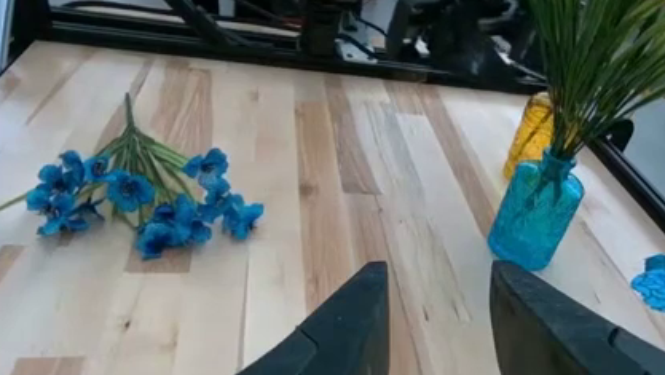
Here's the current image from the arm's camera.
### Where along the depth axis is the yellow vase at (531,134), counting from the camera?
54.7 cm

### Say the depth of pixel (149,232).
41.3 cm

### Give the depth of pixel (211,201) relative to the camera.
42.7 cm

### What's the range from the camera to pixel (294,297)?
39.8 cm

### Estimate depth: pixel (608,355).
6.2 cm

